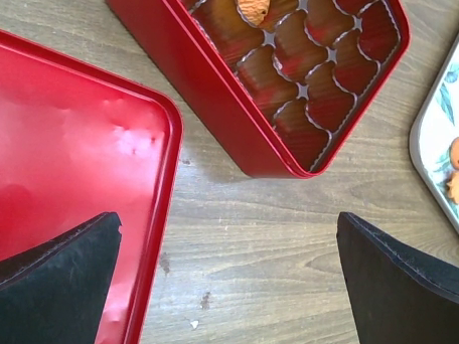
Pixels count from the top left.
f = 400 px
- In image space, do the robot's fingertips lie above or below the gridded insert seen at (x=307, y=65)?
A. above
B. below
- B.
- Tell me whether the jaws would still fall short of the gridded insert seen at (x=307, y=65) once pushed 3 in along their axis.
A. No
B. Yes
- B.
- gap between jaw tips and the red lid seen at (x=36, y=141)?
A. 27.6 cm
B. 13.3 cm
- B.
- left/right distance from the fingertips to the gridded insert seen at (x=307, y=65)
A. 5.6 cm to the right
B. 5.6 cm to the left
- A.
